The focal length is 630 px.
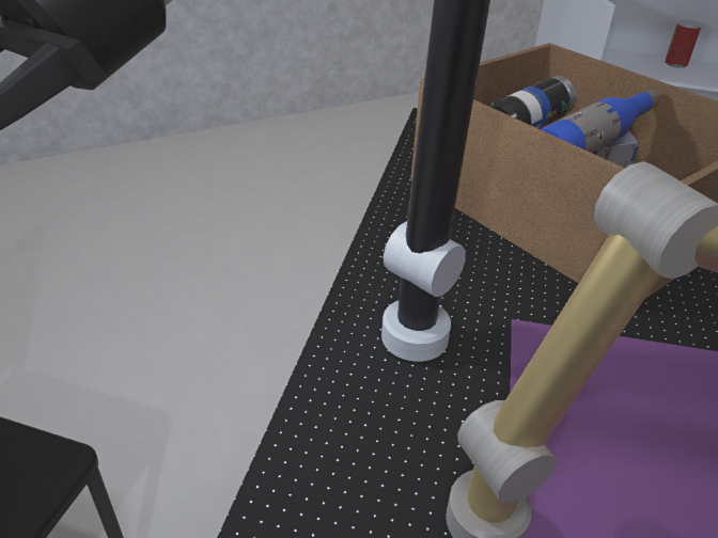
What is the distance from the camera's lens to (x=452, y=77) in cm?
53.0

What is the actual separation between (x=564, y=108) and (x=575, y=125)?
105mm

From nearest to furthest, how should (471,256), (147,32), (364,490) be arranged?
1. (147,32)
2. (364,490)
3. (471,256)

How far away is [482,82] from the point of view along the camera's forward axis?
1.01 m

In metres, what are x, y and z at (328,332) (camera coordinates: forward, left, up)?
(0.742, 0.036, -0.074)

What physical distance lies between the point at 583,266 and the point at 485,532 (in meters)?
0.42

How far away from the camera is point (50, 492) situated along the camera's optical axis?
109.9 cm

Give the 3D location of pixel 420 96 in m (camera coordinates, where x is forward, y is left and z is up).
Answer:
(0.942, -0.091, 0.257)

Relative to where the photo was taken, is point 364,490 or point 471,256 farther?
point 471,256

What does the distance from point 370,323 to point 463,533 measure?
0.29 meters

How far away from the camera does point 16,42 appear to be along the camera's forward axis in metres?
0.29

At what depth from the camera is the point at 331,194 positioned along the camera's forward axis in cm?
280.5

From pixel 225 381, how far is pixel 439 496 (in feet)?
4.70

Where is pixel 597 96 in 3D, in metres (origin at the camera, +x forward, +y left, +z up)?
(1.034, -0.390, 0.282)

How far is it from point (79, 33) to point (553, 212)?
66.6cm

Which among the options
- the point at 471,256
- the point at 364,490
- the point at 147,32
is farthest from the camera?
the point at 471,256

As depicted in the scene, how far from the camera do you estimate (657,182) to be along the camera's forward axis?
38.6 centimetres

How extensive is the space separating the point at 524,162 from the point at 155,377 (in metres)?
1.45

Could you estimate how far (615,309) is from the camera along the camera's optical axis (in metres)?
0.41

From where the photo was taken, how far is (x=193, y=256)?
7.912ft

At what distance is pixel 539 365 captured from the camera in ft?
1.46

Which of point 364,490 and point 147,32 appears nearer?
point 147,32
